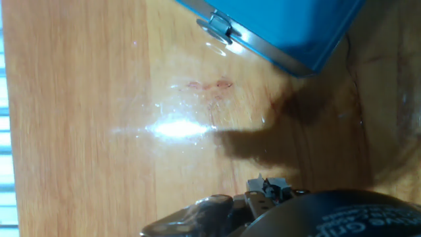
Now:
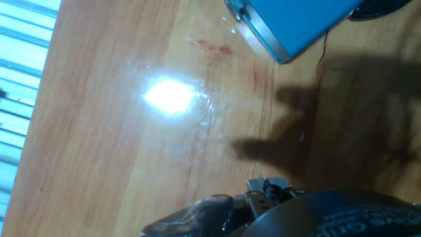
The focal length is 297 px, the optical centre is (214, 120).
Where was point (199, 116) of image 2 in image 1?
[219, 174]
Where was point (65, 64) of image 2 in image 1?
[39, 166]
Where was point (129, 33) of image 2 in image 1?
[102, 104]
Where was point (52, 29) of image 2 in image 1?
[11, 131]
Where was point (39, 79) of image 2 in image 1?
[15, 194]
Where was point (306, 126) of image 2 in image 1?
[357, 144]
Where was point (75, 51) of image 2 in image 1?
[45, 147]
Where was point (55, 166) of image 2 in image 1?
out of view
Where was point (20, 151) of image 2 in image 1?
out of view
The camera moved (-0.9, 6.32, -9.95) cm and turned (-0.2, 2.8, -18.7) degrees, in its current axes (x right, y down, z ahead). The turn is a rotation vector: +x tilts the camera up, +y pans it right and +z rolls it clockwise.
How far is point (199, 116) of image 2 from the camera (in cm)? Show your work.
In image 1: (219, 174)
Lens distortion: small
Without the rotation = (219, 174) rotated by (0.2, -2.8, 18.7) degrees = (187, 169)
Disparity in y = 169 − 116 = 53 px
Pixels from centre = 169 − 120 = 49 px
Depth = (focal length × move down − pixels from centre × move ahead) / disparity = (297 × 6.32 − 49 × (-9.95)) / 53 = (1877.04 − (-487.55)) / 53 = 2364.59 / 53 = 44.6 cm
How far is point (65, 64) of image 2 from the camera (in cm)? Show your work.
In image 1: (39, 166)
Lens distortion: small
Without the rotation = (39, 166) rotated by (0.2, -2.8, 18.7) degrees = (13, 104)
Disparity in x = 13 − 65 = -52 px
Pixels from centre = 13 − 214 = -201 px
Depth = (focal length × move right − pixels from centre × move ahead) / disparity = (297 × (-0.9) − (-201) × (-9.95)) / (-52) = (-267.3 − 1999.95) / (-52) = -2267.25 / (-52) = 43.6 cm
